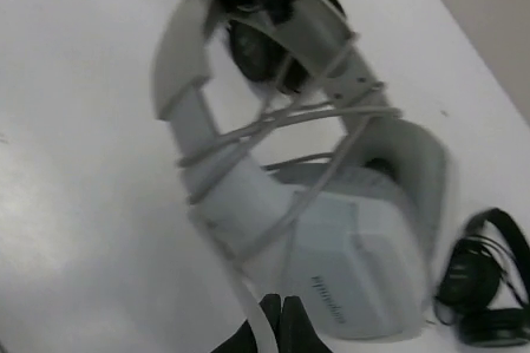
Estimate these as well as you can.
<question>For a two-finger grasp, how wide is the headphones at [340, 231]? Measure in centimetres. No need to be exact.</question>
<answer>21 centimetres.</answer>
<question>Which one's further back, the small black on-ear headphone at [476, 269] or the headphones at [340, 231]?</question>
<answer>The small black on-ear headphone.</answer>
